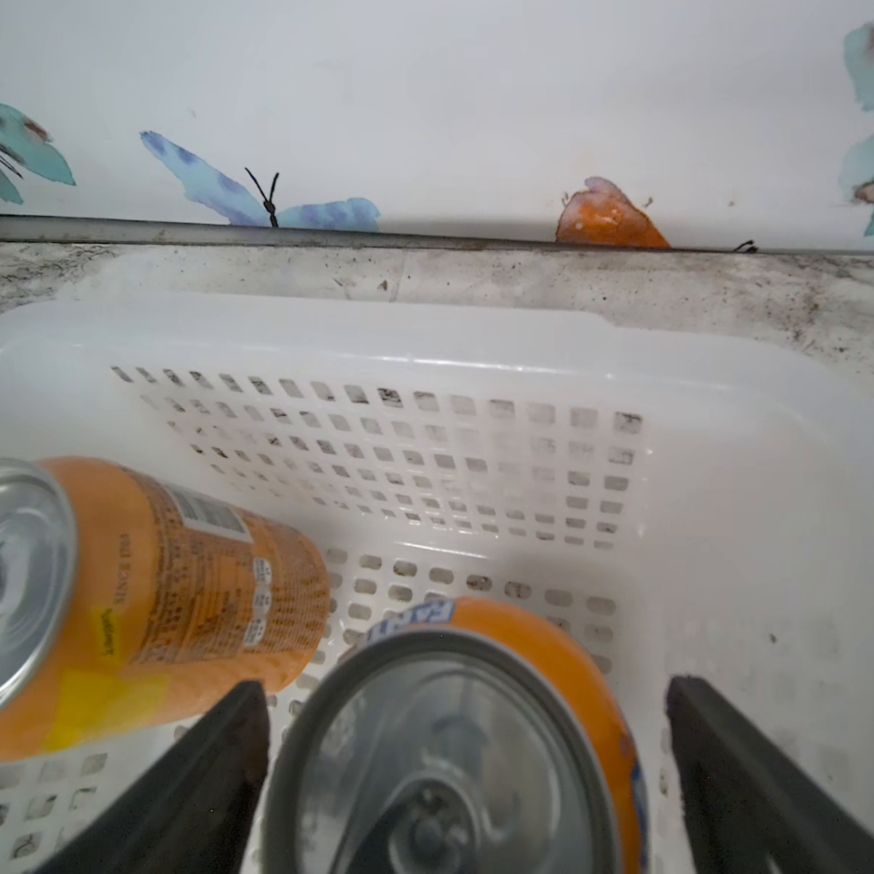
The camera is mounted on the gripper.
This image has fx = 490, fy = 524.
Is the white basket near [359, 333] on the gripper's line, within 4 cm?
no
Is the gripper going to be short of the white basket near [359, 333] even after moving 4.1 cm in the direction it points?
yes
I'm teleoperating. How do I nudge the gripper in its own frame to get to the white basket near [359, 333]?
2.6 cm to the left; 5.3 cm up; 6.1 cm forward
